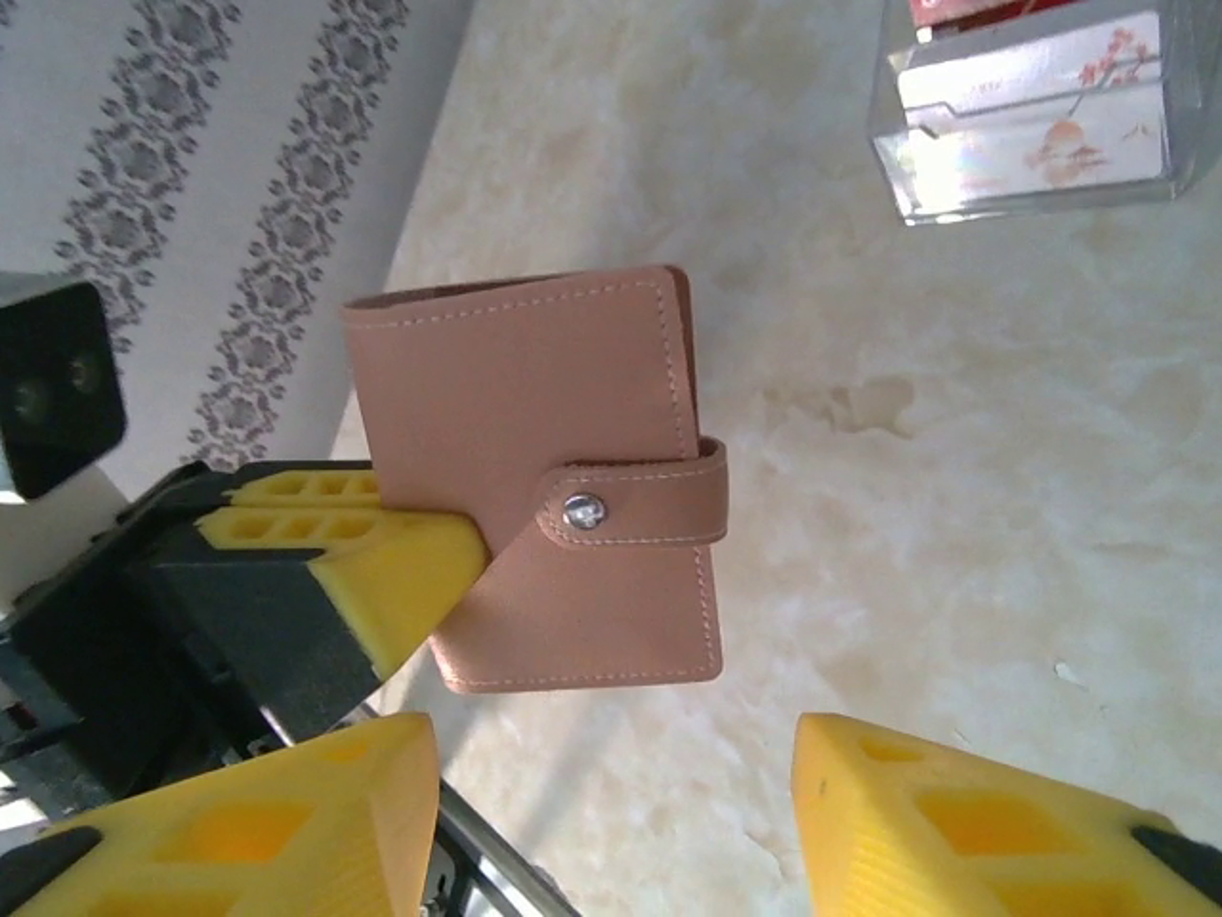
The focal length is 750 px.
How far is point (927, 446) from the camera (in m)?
0.31
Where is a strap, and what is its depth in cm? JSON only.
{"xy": [652, 505], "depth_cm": 16.9}
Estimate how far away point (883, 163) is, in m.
0.32
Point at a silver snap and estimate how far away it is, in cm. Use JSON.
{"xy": [583, 507], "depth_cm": 17.0}
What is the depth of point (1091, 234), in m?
0.28
